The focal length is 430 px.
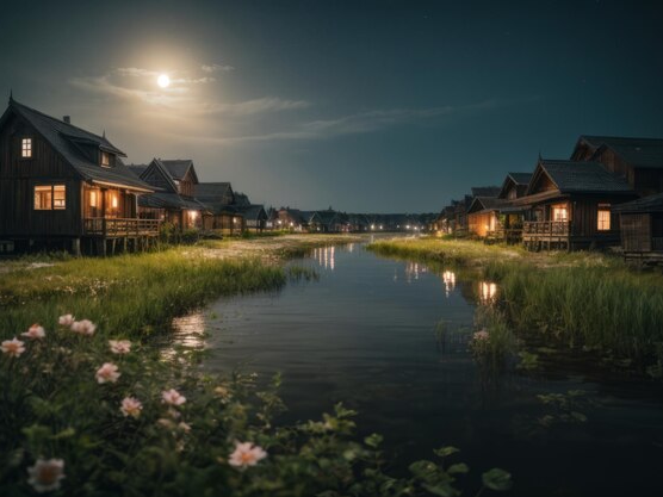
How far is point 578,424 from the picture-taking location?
5493 mm

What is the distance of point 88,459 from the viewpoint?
3078mm

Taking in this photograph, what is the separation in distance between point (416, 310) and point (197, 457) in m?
10.6

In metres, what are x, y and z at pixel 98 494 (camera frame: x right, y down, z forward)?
(-1.50, 1.58, 2.76)

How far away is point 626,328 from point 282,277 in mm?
13504

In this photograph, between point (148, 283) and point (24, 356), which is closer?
point (24, 356)

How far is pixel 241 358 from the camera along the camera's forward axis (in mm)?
8247

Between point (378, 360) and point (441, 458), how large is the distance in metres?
3.58

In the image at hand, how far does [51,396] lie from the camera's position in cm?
372

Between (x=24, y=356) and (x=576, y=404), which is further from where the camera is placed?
(x=576, y=404)

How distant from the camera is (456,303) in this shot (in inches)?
567

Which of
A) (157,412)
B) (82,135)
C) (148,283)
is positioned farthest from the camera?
(82,135)

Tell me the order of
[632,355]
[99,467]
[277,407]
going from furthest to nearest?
[632,355] → [277,407] → [99,467]

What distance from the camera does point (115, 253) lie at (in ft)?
83.8

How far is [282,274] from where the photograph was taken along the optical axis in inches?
769

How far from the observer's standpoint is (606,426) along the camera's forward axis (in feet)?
18.0

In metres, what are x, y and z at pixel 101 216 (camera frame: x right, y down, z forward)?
(-14.83, -2.07, 27.70)

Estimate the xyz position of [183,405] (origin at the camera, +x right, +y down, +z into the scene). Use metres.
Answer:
(-1.43, 1.52, 4.13)

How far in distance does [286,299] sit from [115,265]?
776cm

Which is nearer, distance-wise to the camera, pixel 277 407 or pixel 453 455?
pixel 453 455

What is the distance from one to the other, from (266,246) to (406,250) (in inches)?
488

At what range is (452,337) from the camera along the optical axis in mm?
9921

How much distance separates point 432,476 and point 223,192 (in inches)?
2419
